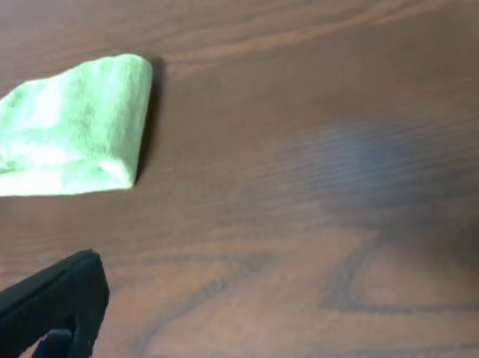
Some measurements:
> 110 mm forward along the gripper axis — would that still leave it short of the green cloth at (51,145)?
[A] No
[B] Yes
B
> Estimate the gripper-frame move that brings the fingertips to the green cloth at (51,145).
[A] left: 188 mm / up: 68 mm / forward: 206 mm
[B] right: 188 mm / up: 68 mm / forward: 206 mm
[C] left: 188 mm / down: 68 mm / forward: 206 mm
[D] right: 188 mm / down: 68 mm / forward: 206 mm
C
